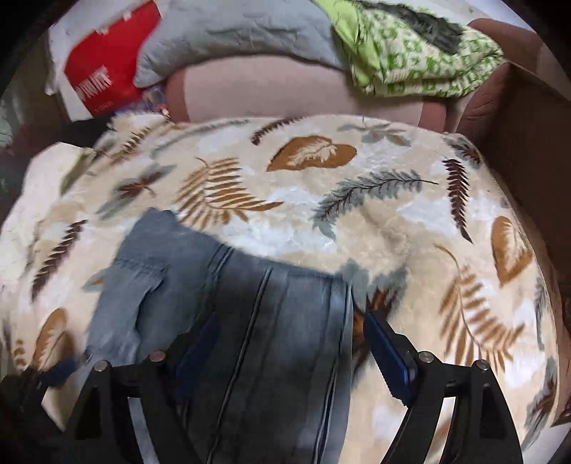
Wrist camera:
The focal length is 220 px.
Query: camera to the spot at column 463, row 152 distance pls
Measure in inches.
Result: 14.0 in
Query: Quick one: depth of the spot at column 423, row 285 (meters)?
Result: 0.177 m
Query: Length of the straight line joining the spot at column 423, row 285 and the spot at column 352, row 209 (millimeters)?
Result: 123 mm
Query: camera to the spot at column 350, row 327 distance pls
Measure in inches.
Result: 6.7 in
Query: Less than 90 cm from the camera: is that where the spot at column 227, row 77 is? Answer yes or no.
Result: yes
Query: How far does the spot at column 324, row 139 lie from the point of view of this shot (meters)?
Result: 0.361 m
